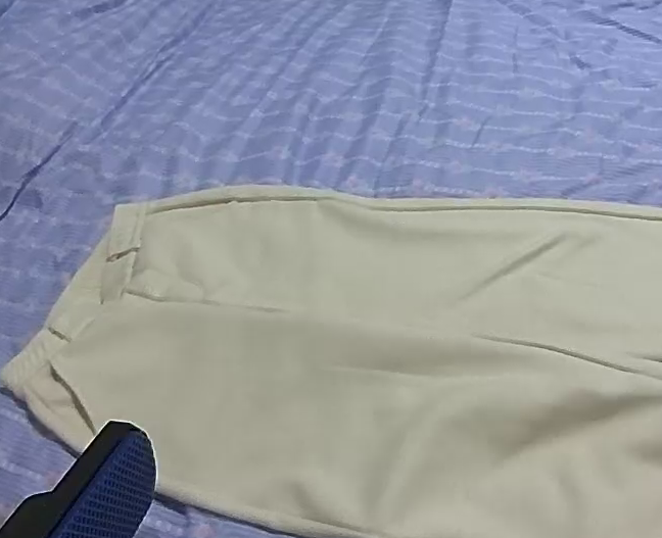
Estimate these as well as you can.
Pixel (24, 435) has a depth from the camera of 57.4 cm.
The depth of pixel (277, 336) is 60.6 cm.
The range from the camera to pixel (531, 225) is 67.0 cm.
Comparing pixel (230, 28) with pixel (159, 128), the nearer to the camera is pixel (159, 128).
The real-world distance between pixel (621, 99) and pixel (159, 128) is approximately 71.0 cm.
